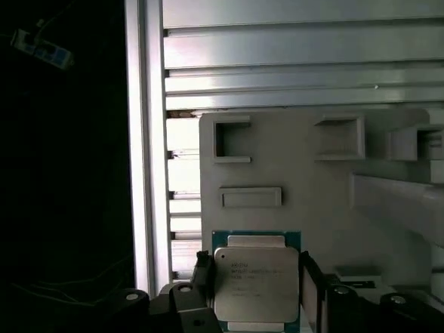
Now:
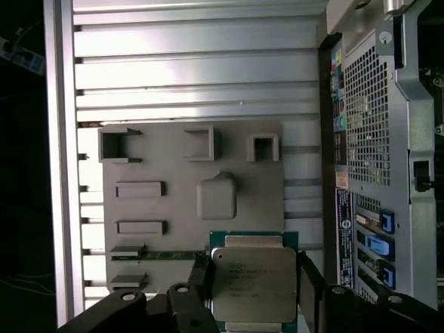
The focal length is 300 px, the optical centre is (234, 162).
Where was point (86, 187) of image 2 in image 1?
[173, 193]
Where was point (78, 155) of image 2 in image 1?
[167, 152]
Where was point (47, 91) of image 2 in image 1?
[128, 72]
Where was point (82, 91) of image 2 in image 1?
[171, 72]
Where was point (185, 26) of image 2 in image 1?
out of view
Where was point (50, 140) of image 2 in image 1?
[131, 133]
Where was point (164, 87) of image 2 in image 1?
[277, 67]
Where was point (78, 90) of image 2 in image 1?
[166, 70]
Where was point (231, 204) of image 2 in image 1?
out of view
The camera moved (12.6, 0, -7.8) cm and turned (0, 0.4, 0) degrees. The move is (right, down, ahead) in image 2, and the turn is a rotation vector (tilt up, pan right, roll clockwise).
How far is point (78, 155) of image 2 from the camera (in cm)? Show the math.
Same point in image 1: (167, 152)
Lens distortion: small
Corrected for the turn = (167, 152) rotated by (0, -0.4, 0) degrees = (165, 152)
Parallax in x = 165 - 78 = 87 px
Pixels from centre = 165 - 234 = -69 px
Depth = (focal length * move right - pixels from centre * move ahead) / parallax = (300 * 12.6 - (-69) * (-7.8)) / 87 = (3780 - 538.2) / 87 = 3241.8 / 87 = 37.3 cm
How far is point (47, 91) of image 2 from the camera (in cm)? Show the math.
Same point in image 1: (128, 72)
Lens distortion: small
Corrected for the turn = (128, 72) rotated by (0, -0.4, 0) degrees = (126, 72)
Parallax in x = 126 - 47 = 79 px
Pixels from centre = 126 - 234 = -108 px
Depth = (focal length * move right - pixels from centre * move ahead) / parallax = (300 * 12.6 - (-108) * (-7.8)) / 79 = (3780 - 842.4) / 79 = 2937.6 / 79 = 37.2 cm
